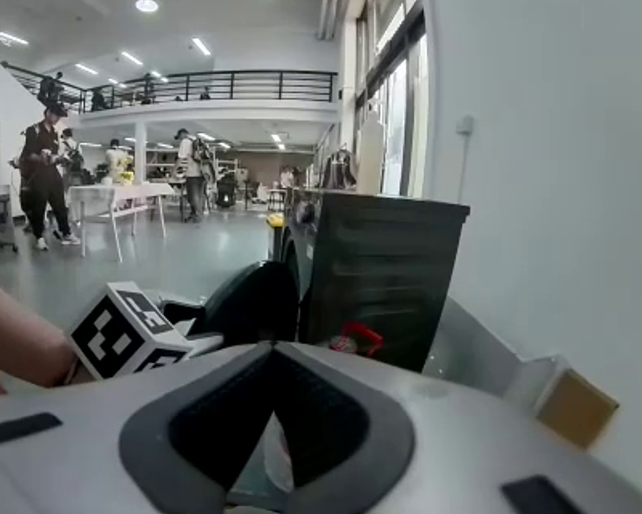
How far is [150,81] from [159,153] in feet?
6.266

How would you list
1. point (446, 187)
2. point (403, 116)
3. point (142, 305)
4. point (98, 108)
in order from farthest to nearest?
point (98, 108), point (403, 116), point (446, 187), point (142, 305)

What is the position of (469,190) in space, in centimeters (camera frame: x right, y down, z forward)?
(75.1, -31.1, 113.0)

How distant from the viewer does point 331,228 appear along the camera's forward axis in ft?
2.042

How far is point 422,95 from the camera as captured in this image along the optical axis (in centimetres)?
207.7

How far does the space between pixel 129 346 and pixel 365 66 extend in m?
5.358

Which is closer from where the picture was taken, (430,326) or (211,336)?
(211,336)

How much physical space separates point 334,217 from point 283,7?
656.4 cm

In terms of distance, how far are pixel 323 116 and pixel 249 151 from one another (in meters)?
2.170

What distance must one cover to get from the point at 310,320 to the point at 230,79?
631.6 centimetres

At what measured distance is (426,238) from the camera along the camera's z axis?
0.724m

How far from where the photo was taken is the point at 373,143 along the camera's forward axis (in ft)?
2.314

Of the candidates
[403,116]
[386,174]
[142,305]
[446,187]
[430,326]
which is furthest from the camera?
[386,174]

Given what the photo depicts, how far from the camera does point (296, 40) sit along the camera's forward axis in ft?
15.061

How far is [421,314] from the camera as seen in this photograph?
82.3 cm

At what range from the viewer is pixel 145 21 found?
317.5cm

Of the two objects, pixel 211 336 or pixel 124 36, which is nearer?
pixel 211 336

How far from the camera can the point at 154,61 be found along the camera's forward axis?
392.4 cm

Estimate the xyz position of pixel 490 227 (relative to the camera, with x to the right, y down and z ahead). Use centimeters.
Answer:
(75.3, -11.2, 99.9)

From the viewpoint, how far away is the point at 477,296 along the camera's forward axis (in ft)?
3.501

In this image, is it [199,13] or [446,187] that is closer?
[446,187]

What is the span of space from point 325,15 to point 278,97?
2200mm

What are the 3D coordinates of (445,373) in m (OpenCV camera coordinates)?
(0.497, 0.460, 0.908)
